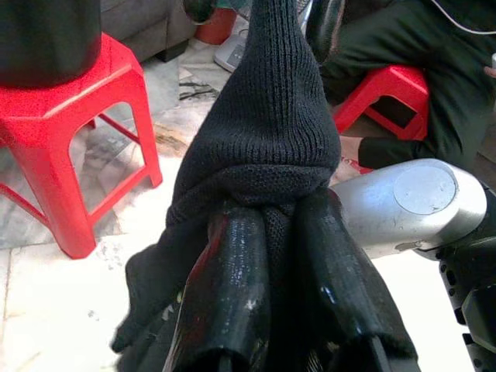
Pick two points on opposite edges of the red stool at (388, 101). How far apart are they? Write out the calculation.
Physical size ≈ 22.9 cm
Edge pixels: (346, 99), (427, 103)
Size in the image = √((427 − 346)² + (103 − 99)²) = 81 px
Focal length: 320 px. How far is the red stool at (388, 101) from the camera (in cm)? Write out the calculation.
Distance = focal length × physical size / size in the image = 320 × 22.9 / 81 = 90.5 cm
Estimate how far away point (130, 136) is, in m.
0.91
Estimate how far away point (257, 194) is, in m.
0.08
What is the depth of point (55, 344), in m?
0.68
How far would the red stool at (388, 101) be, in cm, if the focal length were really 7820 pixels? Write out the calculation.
Distance = focal length × physical size / size in the image = 7820 × 22.9 / 81 = 2210.8 cm
